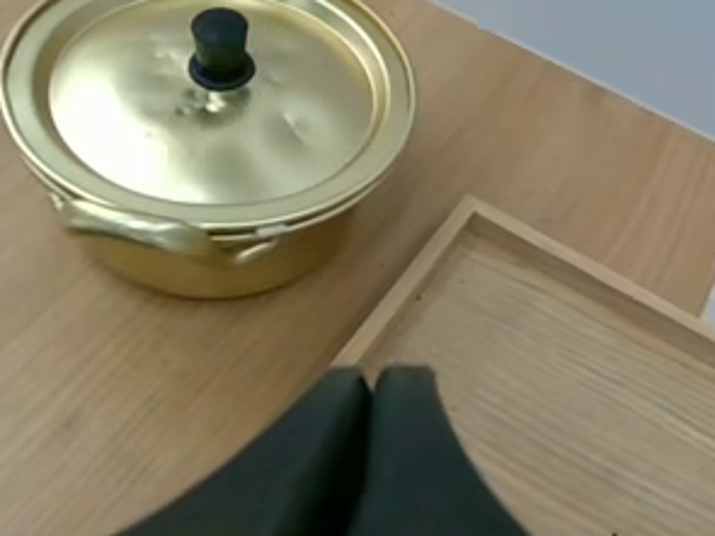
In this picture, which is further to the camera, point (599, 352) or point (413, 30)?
point (413, 30)

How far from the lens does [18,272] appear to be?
426mm

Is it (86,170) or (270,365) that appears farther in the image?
(270,365)

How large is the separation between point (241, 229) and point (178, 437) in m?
0.089

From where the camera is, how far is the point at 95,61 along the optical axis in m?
0.402

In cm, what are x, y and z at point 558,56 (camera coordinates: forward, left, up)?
(54.7, -12.1, 12.6)

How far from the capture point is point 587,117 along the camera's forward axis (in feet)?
1.711

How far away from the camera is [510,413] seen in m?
0.394

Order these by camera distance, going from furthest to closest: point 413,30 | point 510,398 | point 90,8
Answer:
point 413,30 → point 90,8 → point 510,398

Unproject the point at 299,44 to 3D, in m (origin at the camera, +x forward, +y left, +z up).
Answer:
(0.425, 0.026, 0.101)

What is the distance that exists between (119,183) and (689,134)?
0.326 metres

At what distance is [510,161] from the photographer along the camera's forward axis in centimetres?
49.5

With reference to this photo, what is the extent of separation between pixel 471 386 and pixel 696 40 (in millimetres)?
236

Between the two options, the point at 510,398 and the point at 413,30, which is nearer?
the point at 510,398

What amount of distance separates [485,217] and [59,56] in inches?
7.81

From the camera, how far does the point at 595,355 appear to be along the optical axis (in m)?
0.415

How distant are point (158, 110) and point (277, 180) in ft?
0.189

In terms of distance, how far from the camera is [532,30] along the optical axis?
54.5cm

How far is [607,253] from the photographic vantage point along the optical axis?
0.463 meters

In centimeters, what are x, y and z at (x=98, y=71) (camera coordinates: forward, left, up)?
(39.9, 10.6, 8.2)

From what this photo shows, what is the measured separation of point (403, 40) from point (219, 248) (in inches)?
9.37

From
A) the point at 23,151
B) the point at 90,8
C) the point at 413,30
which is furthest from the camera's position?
the point at 413,30

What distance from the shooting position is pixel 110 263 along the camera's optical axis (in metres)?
0.409
